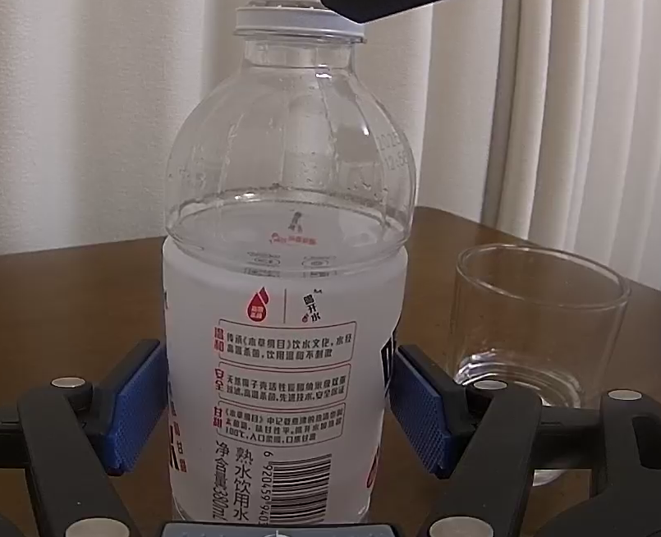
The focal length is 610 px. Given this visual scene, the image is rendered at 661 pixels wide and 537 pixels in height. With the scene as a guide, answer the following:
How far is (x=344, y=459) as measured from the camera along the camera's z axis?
145 millimetres

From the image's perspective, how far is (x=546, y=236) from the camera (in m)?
0.774

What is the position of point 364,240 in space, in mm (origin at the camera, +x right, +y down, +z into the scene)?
(7, -6, 129)

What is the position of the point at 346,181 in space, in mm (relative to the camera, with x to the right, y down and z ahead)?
(3, -18, 126)

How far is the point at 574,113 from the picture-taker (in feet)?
2.346

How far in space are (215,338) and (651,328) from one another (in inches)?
14.77

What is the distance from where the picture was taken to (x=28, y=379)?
0.281 meters

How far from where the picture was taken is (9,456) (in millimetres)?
84

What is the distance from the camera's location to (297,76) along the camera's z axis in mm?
125

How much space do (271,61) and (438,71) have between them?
1.956 ft

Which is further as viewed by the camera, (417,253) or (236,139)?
(417,253)

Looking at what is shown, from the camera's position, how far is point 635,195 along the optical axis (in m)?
0.990

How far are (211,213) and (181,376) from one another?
0.127 ft

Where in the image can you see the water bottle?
(283, 329)

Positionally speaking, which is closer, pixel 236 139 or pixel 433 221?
pixel 236 139

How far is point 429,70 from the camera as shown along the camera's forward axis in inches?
25.48

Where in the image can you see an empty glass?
(538, 329)

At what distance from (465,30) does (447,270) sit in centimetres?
33.9
